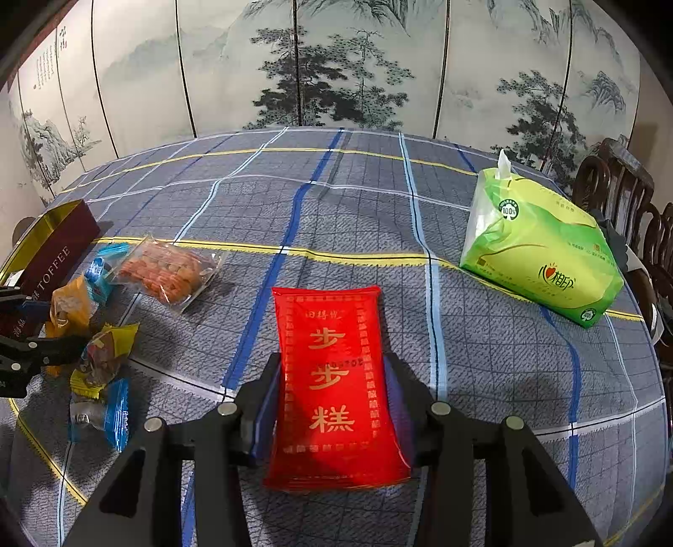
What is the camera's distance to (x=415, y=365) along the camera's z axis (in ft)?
0.407

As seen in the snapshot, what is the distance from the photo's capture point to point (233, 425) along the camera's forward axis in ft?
0.217

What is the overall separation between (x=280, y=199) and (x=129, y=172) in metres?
0.400

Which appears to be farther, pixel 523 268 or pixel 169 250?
pixel 169 250

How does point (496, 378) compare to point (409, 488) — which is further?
point (496, 378)

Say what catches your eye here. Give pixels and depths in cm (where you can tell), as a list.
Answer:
- green tissue pack (543, 253): 12.3 cm
- small blue-edged clear packet (101, 417)

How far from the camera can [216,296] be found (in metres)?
0.154

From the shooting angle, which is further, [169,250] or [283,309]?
[169,250]

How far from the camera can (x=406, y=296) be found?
0.152 m

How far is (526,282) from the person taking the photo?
136 millimetres

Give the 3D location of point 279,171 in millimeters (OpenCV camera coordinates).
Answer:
(-59, -136, 270)

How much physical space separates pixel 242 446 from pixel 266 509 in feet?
0.175

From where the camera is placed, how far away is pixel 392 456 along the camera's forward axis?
0.081 meters

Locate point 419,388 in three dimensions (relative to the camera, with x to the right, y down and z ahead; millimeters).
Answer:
(31, 34, 84)

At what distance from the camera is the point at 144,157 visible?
1.325ft

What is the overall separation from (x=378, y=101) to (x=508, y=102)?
0.486m

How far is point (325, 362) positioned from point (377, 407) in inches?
1.18

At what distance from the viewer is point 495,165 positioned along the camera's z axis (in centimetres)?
32.7
